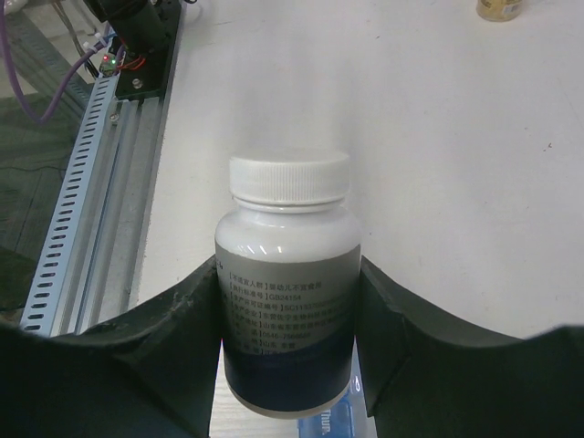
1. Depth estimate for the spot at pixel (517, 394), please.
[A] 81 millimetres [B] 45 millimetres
B
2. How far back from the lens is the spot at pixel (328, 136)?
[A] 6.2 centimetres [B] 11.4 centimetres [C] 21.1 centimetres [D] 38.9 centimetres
D
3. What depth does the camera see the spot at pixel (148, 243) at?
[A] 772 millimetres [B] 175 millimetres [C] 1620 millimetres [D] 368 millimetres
D
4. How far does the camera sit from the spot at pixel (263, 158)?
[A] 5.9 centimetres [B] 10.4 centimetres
B
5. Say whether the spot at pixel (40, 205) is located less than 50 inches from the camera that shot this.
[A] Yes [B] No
A
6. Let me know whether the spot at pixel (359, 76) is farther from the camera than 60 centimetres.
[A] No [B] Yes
A
